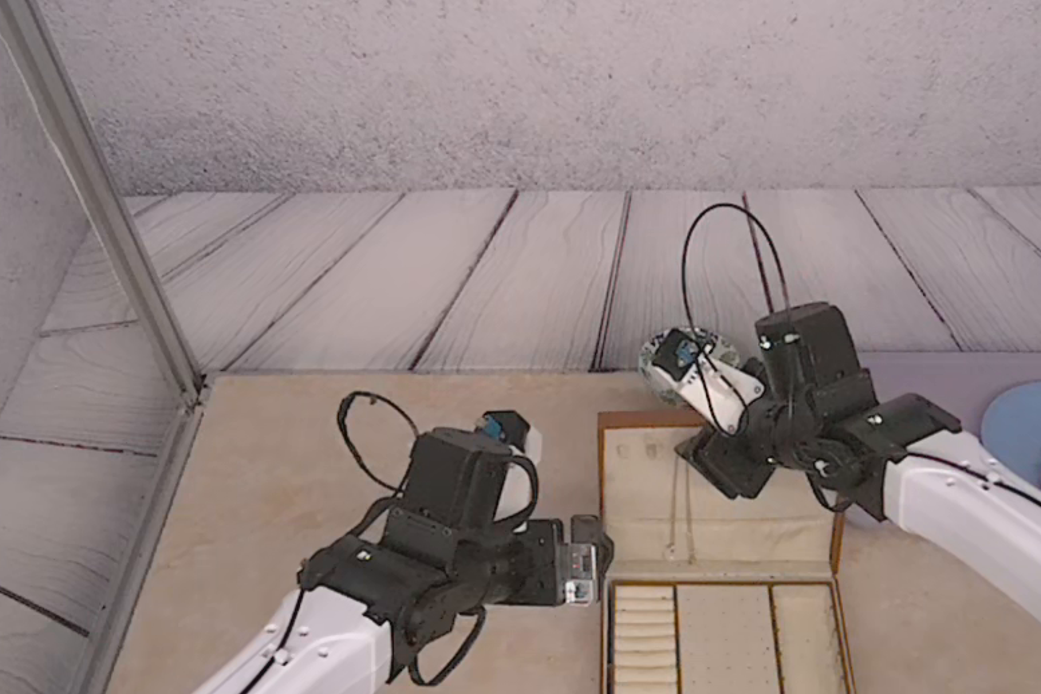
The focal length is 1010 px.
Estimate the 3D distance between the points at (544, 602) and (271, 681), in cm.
26.1
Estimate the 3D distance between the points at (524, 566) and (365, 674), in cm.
19.7
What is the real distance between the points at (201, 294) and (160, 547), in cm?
30.1
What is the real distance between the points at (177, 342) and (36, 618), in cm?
38.4
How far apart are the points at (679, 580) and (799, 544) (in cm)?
12.1
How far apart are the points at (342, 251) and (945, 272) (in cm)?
68.5
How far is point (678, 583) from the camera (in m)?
0.966
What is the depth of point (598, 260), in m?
1.144
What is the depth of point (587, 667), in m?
0.980
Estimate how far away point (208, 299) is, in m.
1.181
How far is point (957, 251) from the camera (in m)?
1.140
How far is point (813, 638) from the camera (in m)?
0.948
